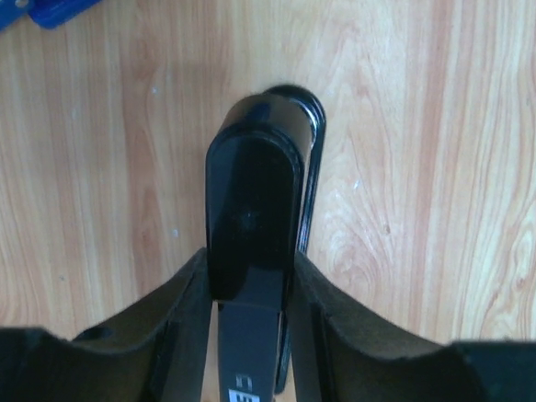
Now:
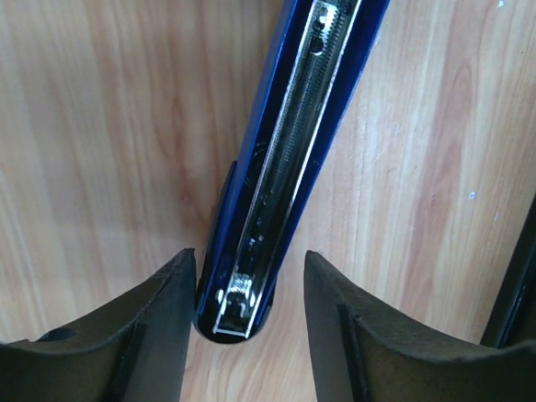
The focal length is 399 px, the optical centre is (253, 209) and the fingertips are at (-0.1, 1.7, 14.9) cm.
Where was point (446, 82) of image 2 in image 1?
[129, 142]
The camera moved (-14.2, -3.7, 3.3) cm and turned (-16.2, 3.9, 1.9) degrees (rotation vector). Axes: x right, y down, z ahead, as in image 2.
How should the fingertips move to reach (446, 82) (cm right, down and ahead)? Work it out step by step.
Same point in image 1: (129, 142)
Lens distortion: small
With the camera's turn undone = (129, 142) rotated by (16.2, -3.9, -1.9) degrees = (80, 19)
Shift in x = 80 - 446 = -366 px
Pixels from centre = 80 - 253 = -173 px
Depth = (focal length · move right - pixels from centre · move ahead) / shift = (399 · (-14.2) - (-173) · 3.3) / (-366) = (-5665.8 - (-570.9)) / (-366) = -5094.9 / (-366) = 13.9 cm
Right of the camera = (x - centre x) · depth / focal length = (446 - 253) · 13.9 / 399 = 6.7 cm
Down from the camera = (y - centre y) · depth / focal length = (82 - 209) · 13.9 / 399 = -4.4 cm
Offset = (right, down, depth) - fingertips = (6.7, -4.4, 13.9) - (-0.1, 1.7, 14.9) = (6.8, -6.1, -1.0) cm
Between the fingers? no
